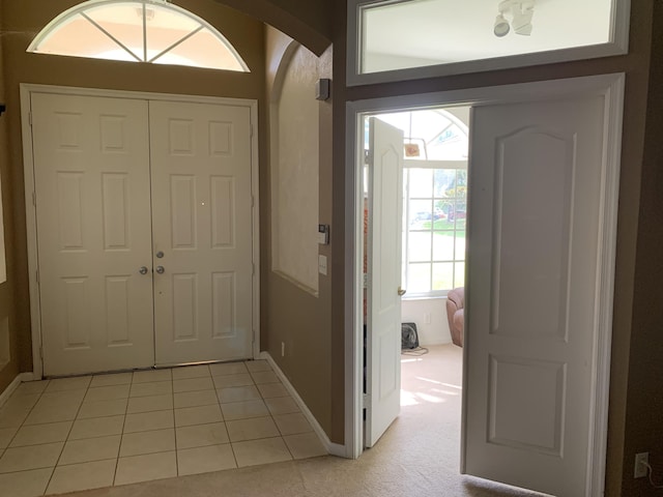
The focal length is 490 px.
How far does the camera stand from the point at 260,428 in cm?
321

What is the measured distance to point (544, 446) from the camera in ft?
7.93

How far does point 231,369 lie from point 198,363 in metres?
0.33

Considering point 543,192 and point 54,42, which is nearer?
point 543,192

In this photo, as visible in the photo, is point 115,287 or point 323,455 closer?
point 323,455

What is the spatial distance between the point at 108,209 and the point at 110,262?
1.46 ft

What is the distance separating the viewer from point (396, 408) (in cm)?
332

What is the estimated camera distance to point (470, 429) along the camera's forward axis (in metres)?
2.59

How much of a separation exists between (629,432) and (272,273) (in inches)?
115

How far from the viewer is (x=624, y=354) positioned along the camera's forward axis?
209 cm

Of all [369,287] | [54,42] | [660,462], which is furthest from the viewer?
[54,42]

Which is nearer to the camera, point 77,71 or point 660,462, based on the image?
point 660,462

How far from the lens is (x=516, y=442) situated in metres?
2.49

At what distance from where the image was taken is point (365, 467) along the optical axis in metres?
2.72

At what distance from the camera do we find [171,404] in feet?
11.8

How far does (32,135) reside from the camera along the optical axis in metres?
3.89

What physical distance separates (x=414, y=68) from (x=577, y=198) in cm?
100

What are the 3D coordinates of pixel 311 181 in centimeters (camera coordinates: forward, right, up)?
(330, -14, 45)

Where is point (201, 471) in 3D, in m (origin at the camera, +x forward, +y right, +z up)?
(2.68, -0.71, -1.22)

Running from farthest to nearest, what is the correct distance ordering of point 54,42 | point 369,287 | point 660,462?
point 54,42, point 369,287, point 660,462

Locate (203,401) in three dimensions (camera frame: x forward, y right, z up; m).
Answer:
(3.65, -0.95, -1.13)

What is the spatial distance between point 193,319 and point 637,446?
3.45 m

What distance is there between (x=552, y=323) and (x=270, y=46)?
3117 millimetres
